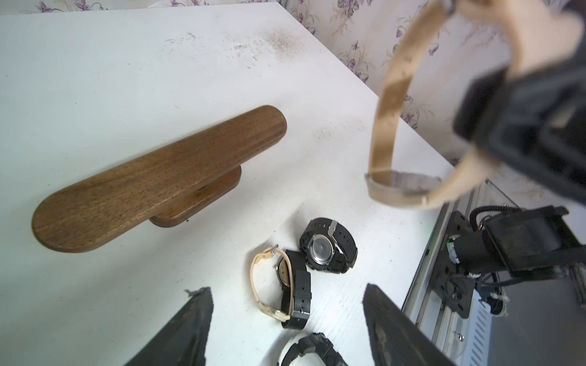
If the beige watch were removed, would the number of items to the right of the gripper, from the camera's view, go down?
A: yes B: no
A
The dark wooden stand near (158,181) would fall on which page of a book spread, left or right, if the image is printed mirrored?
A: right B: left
A
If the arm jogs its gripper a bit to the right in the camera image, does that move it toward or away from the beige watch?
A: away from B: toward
B
